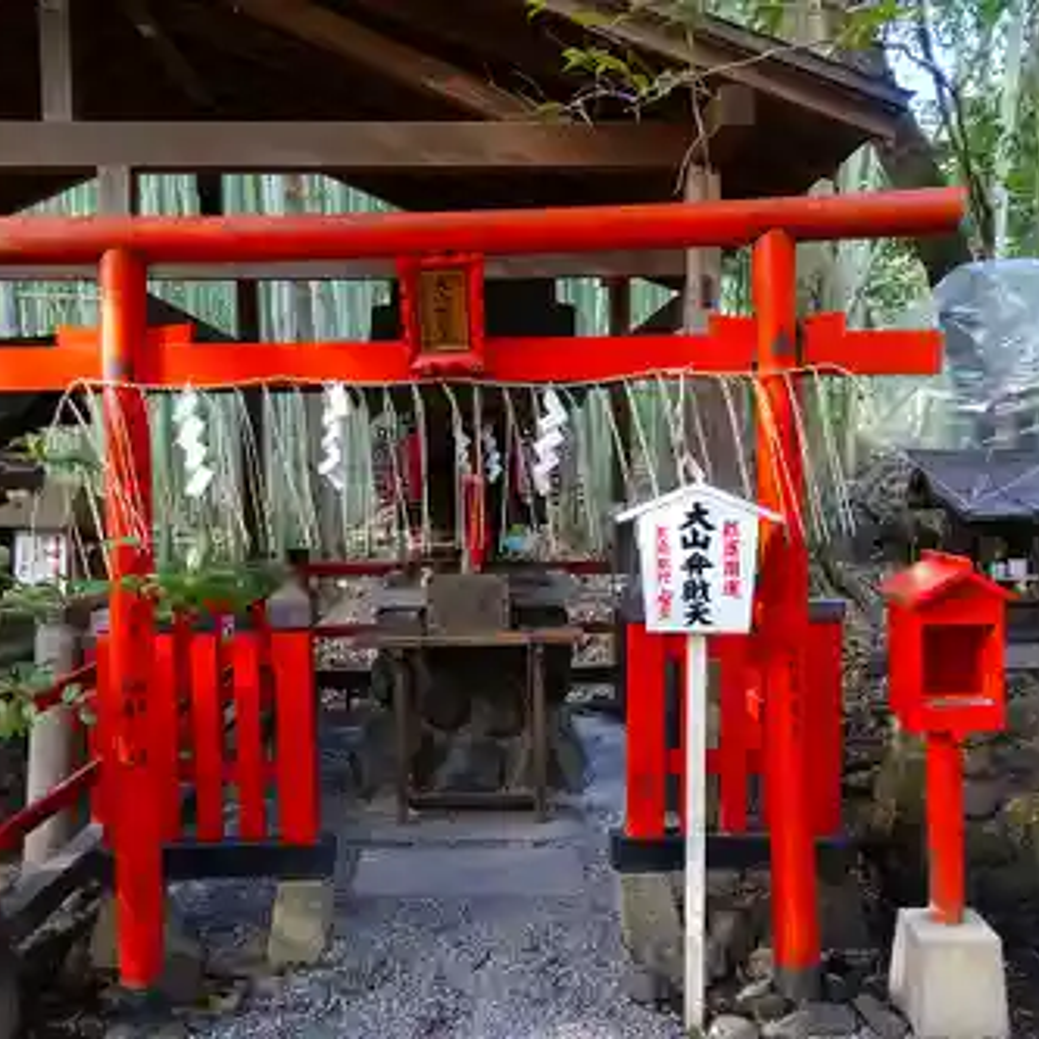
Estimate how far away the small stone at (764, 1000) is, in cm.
421.5
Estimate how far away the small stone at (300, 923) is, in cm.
466.0
